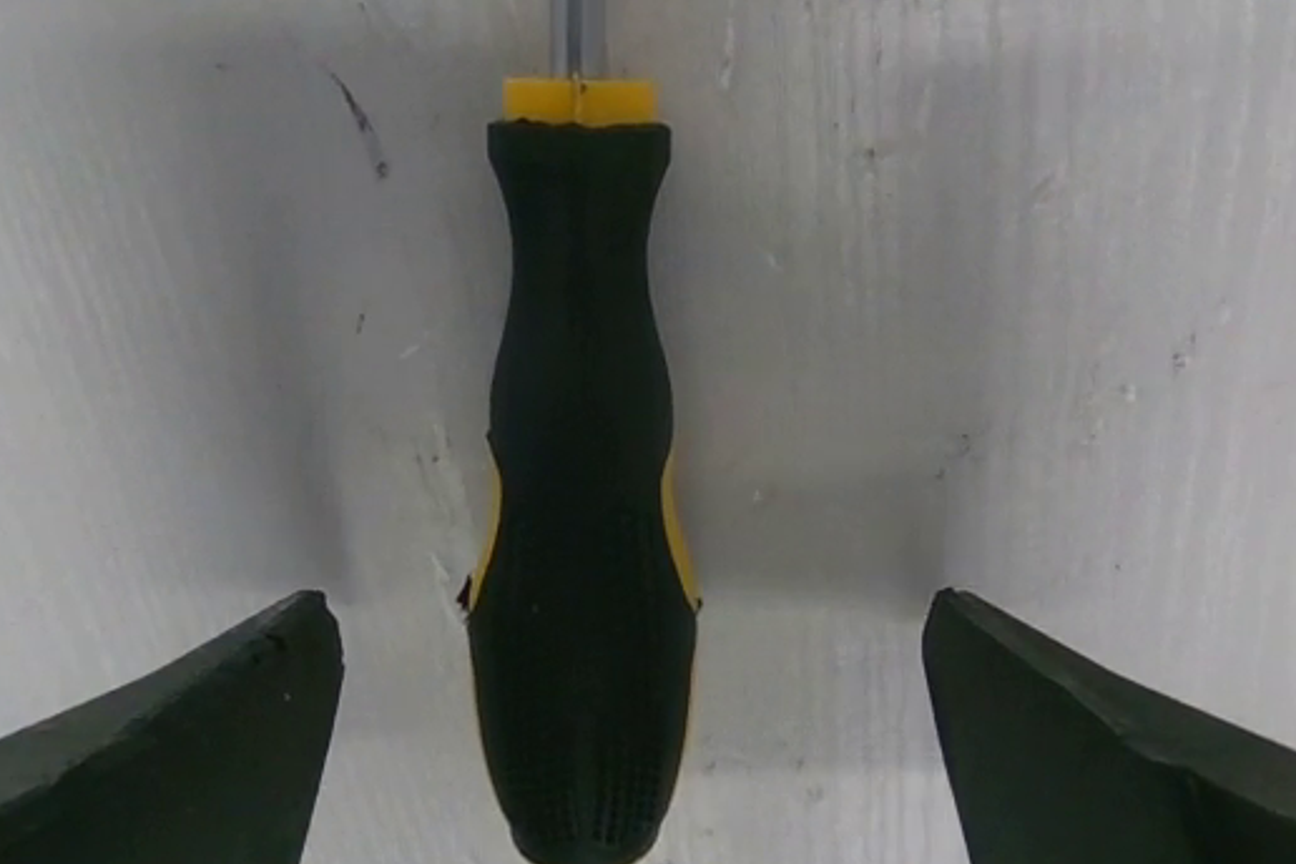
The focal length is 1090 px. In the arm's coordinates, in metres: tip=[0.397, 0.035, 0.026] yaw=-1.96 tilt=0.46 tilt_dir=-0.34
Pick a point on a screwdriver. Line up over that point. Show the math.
Screwdriver: pixel (578, 594)
Going straight down, the gripper lands at: (639, 606)
Error right in the picture ≈ -0.006 m
Error up in the picture ≈ 0.010 m
Picture right, in the arm's axes = (cos(yaw), sin(yaw)) = (cos(-1.96), sin(-1.96)) = (-0.379, -0.925)
Picture up, in the arm's axes = (-sin(yaw), cos(yaw)) = (0.925, -0.379)
Move = error right * picture right + error up * picture up = -0.006 * (-0.379, -0.925) + 0.010 * (0.925, -0.379) = (0.012, 0.002) m
Goal = tip + move = (0.397, 0.035) + (0.012, 0.002) = (0.409, 0.037) m
Length of the move = sqrt(0.012^2 + 0.002^2) = 0.012 m
Lined up before the move (within 0.02 m)? 0.012 < 0.02, so yes
